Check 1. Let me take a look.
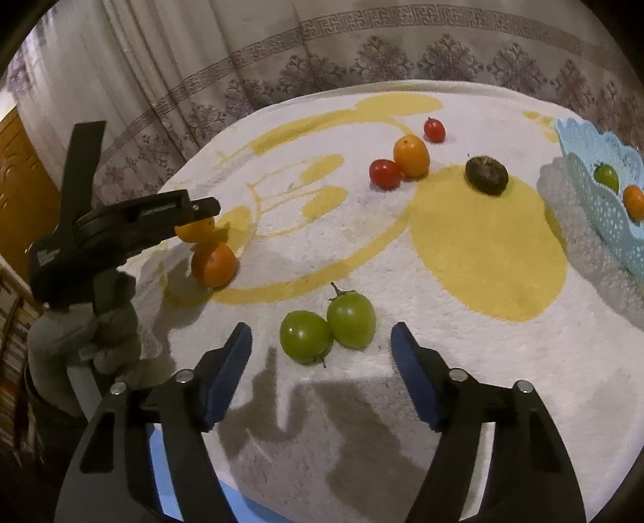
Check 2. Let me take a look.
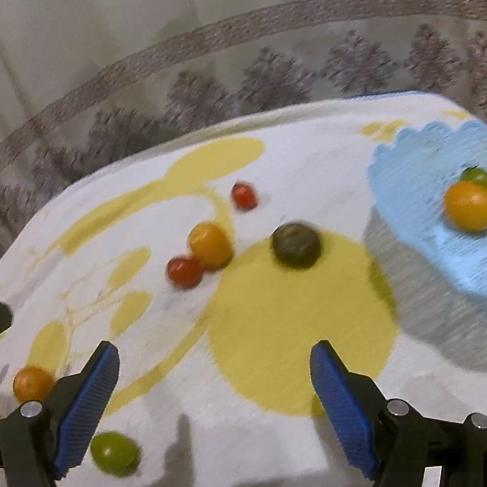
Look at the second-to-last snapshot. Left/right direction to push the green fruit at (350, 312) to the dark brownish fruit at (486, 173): right.
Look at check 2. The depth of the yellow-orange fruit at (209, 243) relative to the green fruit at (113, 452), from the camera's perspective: farther.
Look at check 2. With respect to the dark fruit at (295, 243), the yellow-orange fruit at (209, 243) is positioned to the left in the frame.
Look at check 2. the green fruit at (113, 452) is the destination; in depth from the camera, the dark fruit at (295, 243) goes closer
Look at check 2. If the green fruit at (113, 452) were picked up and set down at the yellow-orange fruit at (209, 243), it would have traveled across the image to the right.
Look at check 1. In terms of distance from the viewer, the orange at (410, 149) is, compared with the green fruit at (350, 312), farther.
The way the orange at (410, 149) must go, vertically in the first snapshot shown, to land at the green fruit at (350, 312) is down.
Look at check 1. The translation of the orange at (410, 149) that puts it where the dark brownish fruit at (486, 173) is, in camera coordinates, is 6.2 cm to the right, 2.2 cm down and 2.4 cm back.
